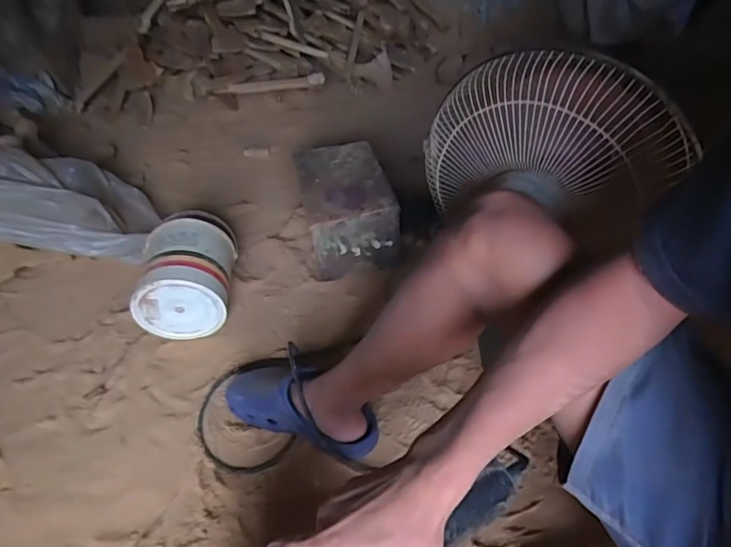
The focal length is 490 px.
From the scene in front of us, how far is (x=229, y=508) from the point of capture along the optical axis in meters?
0.74

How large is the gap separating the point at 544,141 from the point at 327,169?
64.4cm

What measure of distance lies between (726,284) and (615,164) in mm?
254

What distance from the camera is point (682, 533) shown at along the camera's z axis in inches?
15.03

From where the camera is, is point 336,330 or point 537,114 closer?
point 537,114

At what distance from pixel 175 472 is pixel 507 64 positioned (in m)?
0.76

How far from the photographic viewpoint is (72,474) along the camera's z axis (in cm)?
79.5

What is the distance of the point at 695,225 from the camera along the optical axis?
0.32 meters

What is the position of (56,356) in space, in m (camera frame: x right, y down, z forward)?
(-0.619, 0.166, 0.975)

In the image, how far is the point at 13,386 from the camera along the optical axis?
0.92m

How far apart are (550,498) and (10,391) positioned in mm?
959

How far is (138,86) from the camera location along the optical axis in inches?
63.10

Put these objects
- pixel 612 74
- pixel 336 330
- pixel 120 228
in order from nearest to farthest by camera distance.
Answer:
pixel 612 74, pixel 336 330, pixel 120 228

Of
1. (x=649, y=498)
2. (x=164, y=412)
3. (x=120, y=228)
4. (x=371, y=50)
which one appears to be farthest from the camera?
(x=371, y=50)

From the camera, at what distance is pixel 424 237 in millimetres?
1157

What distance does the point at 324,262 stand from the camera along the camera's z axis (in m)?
1.07

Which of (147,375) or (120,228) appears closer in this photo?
(147,375)

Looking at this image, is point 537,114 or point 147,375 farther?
point 147,375

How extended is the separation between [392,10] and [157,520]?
65.79 inches

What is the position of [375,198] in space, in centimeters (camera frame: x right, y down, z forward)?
(2.0, -15.9, 103.0)

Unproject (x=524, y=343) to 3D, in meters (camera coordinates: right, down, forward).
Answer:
(0.124, 0.054, 0.382)

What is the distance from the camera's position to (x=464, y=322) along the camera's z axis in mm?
543

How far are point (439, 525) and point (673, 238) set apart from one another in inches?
10.19
